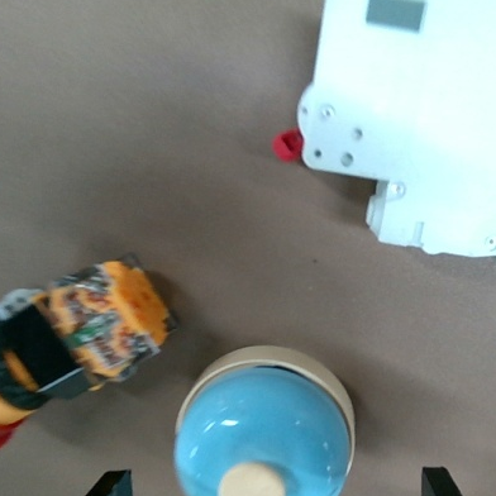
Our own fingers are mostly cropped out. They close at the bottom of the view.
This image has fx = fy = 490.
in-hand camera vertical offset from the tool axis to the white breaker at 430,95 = 0.11 m up
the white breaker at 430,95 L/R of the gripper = Right
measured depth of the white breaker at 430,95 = 0.12 m
